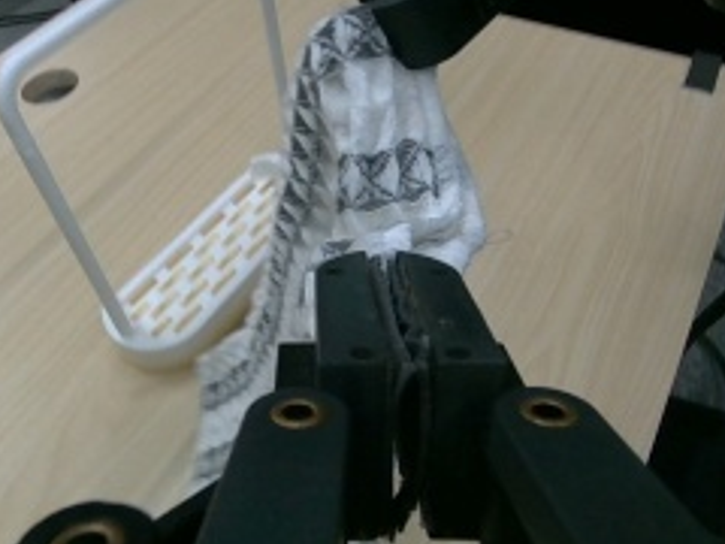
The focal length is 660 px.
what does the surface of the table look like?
it has a light wood grain.
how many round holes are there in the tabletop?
just one
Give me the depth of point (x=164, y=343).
345 millimetres
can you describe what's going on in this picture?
a black gripper is in front of a white cloth with dark geometric designs, and another black part is touching the top of the cloth. the cloth is draped by a white rack with a slotted base. it's all over a light wooden table.
